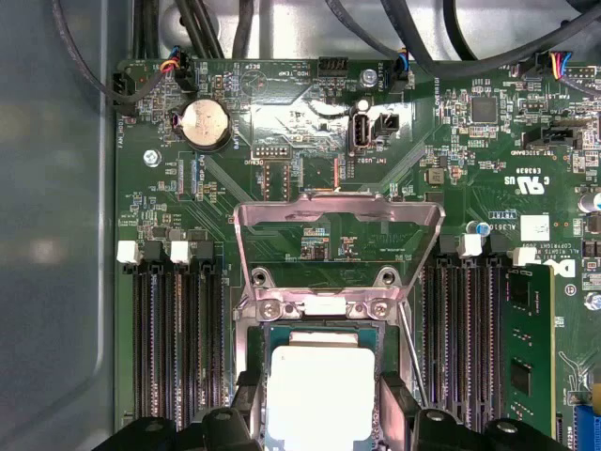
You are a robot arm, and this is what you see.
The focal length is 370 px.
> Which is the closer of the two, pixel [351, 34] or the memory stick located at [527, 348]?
The memory stick located at [527, 348] is nearer the lens.
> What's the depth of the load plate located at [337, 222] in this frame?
Depth: 0.162 m.
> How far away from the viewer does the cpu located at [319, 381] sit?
I'd say 0.149 m.
